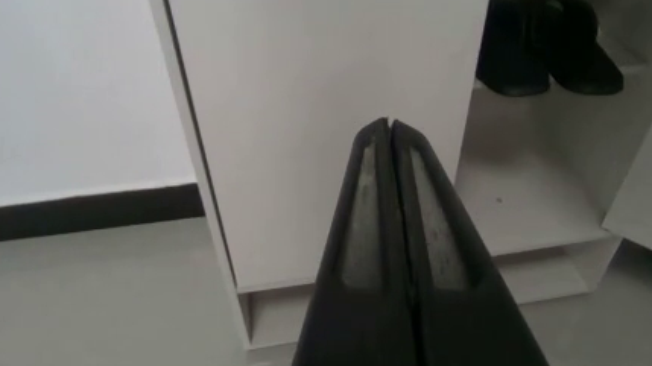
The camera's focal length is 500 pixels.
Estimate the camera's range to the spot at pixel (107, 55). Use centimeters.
63.4cm

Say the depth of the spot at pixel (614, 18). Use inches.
22.3in

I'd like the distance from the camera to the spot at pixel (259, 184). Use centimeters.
44.9cm

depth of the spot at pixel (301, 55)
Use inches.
14.6in

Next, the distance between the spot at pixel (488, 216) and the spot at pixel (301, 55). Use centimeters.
38.3cm

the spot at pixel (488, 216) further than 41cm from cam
yes

